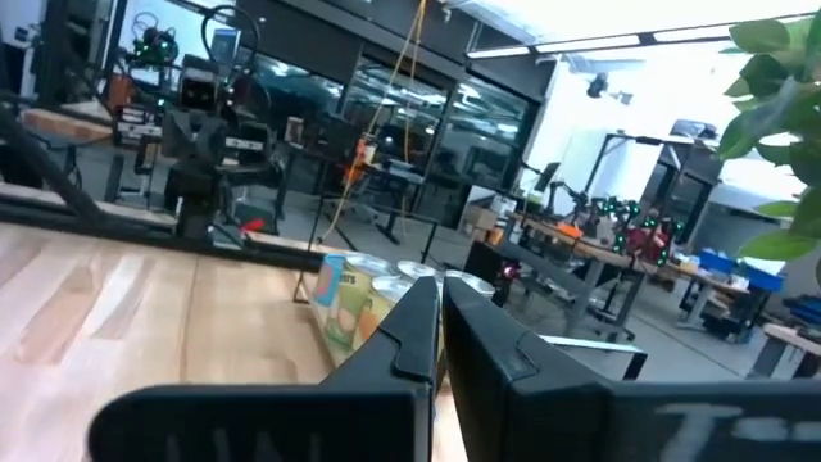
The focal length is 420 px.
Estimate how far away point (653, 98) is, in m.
4.672
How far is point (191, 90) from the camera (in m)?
0.548
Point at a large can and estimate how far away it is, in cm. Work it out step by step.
Location: (363, 267)
Edge pixels: (327, 336), (374, 257)
Apparent size = sqrt((374 - 327)**2 + (336 - 257)**2) = 92 px
Physical size ~ 10.4 cm
Depth = focal length * physical size / apparent size = 420 * 10.4 / 92 = 47.5 cm
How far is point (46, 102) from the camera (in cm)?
151.3
